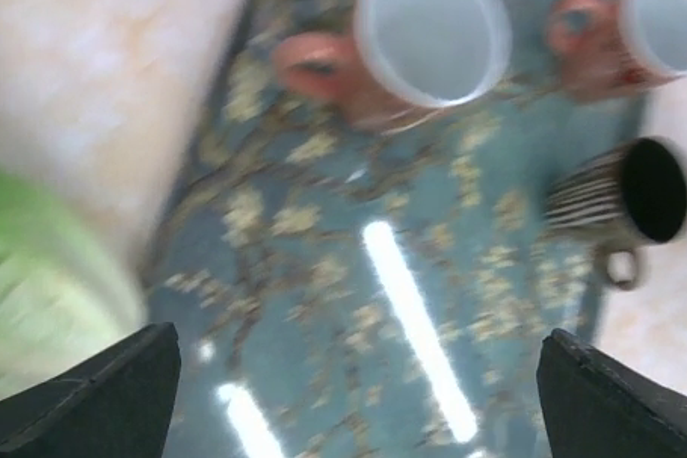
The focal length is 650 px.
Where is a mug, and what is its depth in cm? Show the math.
Location: (619, 204)
Opposite edges: (591, 240), (671, 150)
Span in pixels = sqrt((671 - 591)^2 + (240 - 150)^2) = 120 px
Actual span ≈ 7.6 cm
Distance from the camera = focal length * actual span / span in pixels = 650 * 7.6 / 120 = 41.2 cm
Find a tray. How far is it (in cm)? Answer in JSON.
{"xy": [361, 280], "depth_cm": 42.3}
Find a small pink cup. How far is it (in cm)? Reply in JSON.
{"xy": [640, 46], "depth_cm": 39.9}
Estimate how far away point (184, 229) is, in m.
0.39
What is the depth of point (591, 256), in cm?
48.5
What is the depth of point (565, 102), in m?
0.49
